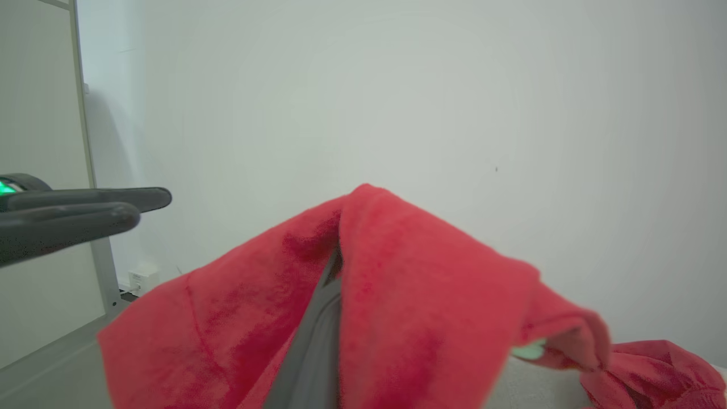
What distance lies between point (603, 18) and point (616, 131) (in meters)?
0.192

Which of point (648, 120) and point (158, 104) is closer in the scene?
point (648, 120)

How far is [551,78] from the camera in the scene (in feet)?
1.578

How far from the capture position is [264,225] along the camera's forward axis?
2.331 feet

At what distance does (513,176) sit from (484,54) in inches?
9.29

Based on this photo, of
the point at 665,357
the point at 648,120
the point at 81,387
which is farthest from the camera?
the point at 81,387

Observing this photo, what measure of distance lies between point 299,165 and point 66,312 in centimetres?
68.3

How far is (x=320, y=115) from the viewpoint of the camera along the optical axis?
61.2cm

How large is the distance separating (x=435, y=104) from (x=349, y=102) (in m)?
0.179

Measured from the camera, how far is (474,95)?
1.714 ft

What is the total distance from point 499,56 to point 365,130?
0.285 metres

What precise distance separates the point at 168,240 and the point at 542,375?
3.081 ft

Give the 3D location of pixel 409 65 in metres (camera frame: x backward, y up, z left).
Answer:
(-0.540, 0.272, -0.094)

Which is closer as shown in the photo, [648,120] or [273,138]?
[648,120]

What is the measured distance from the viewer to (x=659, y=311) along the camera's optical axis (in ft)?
1.685

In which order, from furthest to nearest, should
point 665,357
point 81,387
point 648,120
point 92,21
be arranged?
1. point 92,21
2. point 81,387
3. point 648,120
4. point 665,357

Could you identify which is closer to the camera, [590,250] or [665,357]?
[665,357]

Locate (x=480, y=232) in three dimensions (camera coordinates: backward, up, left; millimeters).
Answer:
(-575, -58, -247)

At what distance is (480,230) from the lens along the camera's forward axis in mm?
575

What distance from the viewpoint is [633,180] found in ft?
1.581

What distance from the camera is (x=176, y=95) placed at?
697mm

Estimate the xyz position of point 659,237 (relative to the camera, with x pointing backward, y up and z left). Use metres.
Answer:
(-0.488, -0.062, -0.555)

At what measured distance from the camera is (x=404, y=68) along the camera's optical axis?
21.41 inches
